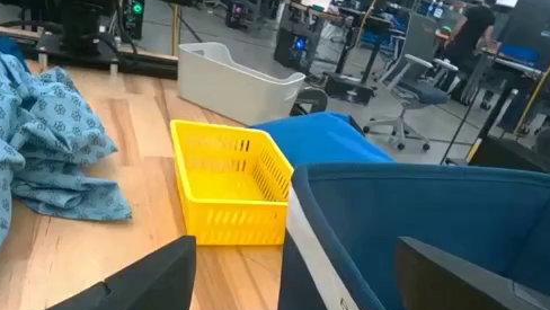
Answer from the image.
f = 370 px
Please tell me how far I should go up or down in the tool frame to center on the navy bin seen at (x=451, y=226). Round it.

Down 7 cm

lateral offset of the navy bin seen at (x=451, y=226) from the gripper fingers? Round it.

Right 13 cm

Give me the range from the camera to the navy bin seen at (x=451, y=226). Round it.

28 cm

